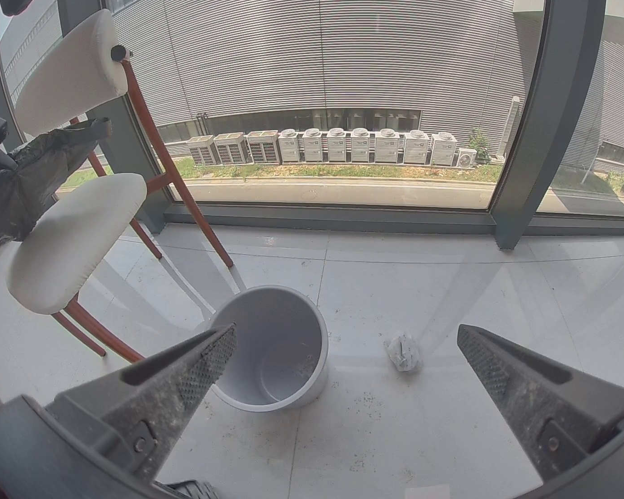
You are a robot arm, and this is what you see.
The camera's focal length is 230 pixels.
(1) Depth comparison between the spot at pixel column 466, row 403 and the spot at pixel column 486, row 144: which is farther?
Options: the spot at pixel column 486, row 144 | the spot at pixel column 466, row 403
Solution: the spot at pixel column 486, row 144
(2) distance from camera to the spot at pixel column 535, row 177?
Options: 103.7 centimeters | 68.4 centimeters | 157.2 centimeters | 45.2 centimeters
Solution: 45.2 centimeters
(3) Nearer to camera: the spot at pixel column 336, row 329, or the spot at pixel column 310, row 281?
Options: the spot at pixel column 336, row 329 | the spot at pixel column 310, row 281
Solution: the spot at pixel column 336, row 329
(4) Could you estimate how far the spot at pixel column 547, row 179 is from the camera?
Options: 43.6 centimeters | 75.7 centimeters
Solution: 43.6 centimeters
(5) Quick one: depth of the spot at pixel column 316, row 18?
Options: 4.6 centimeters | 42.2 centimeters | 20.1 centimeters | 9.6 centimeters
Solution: 42.2 centimeters
